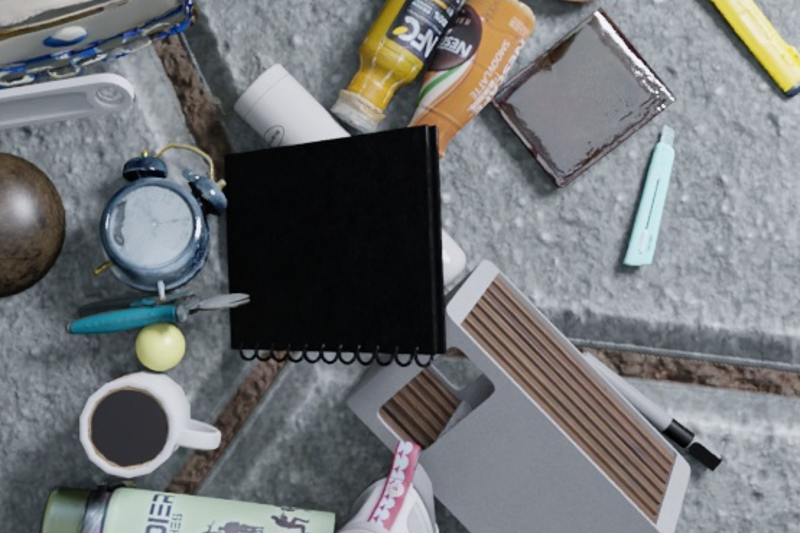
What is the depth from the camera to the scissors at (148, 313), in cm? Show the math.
Edges: (71, 321), (250, 299)
True span parallel to the image plane ≈ 14.6 cm
Span in pixels = √((250 - 71)² + (321 - 299)²) = 180 px
Focal length ≈ 1330 px
Distance = focal length · true span / span in pixels = 1330 · 14.6 / 180 = 107.9 cm
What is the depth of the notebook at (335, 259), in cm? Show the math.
Edges: (345, 137), (345, 363)
True span parallel to the image plane ≈ 17.1 cm
Span in pixels = 363 - 137 = 226 px
Distance = focal length · true span / span in pixels = 1330 · 17.1 / 226 = 100.6 cm
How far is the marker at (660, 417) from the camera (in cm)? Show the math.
Edges: (581, 350), (717, 467)
True span parallel to the image plane ≈ 14.6 cm
Span in pixels = √((717 - 581)² + (467 - 350)²) = 179 px
Distance = focal length · true span / span in pixels = 1330 · 14.6 / 179 = 108.5 cm
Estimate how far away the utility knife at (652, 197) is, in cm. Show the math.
Edges: (673, 129), (635, 268)
True span parallel to the image plane ≈ 11.8 cm
Span in pixels = √((673 - 635)² + (268 - 129)²) = 144 px
Distance = focal length · true span / span in pixels = 1330 · 11.8 / 144 = 109.0 cm
